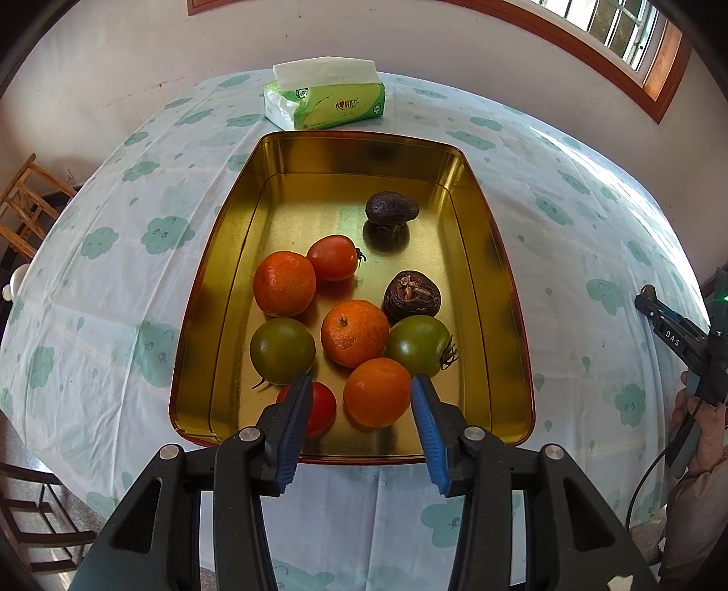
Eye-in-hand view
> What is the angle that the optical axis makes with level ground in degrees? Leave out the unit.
61
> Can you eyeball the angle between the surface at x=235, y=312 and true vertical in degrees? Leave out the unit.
87
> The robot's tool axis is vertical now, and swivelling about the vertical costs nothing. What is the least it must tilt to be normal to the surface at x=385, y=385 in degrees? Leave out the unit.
13
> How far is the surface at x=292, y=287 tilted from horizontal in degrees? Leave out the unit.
41
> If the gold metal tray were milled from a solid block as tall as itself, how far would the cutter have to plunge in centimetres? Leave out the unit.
4.6
